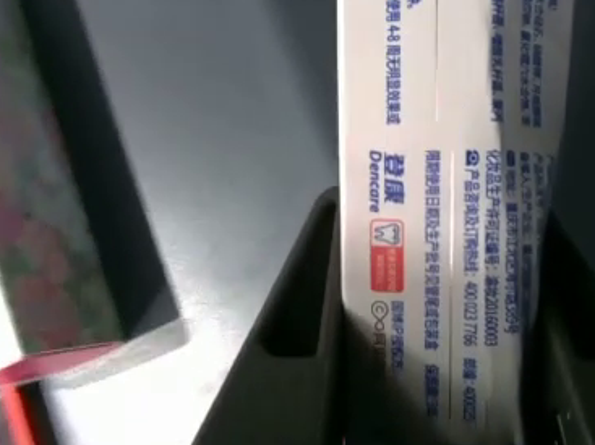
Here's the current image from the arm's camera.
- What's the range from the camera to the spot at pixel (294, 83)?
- 20.5 centimetres.
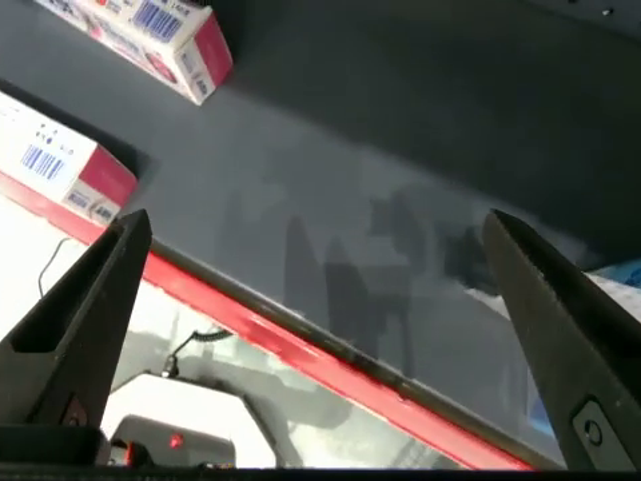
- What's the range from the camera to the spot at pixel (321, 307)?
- 29.6 centimetres.
